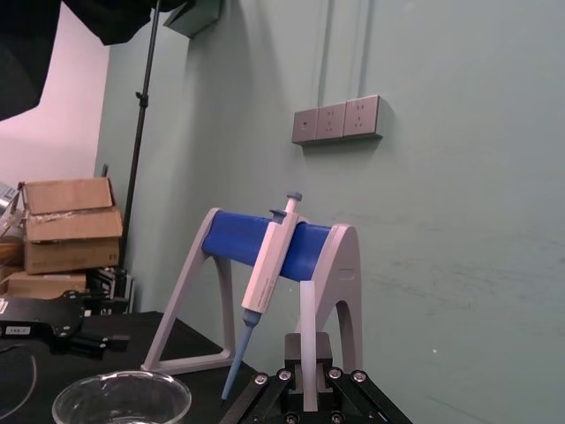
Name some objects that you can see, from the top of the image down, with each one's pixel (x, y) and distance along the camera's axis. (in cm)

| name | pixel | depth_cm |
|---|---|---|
| black umbrella softbox | [27, 27] | 113.0 |
| wall power socket | [331, 117] | 86.2 |
| wall power socket | [362, 119] | 79.4 |
| cardboard box | [75, 224] | 167.3 |
| white pipette | [278, 235] | 39.7 |
| blue white pipette stand | [285, 245] | 40.1 |
| cardboard box | [11, 252] | 185.8 |
| cardboard box | [5, 271] | 185.3 |
| cardboard box | [24, 284] | 155.2 |
| clear glass dish | [132, 397] | 29.1 |

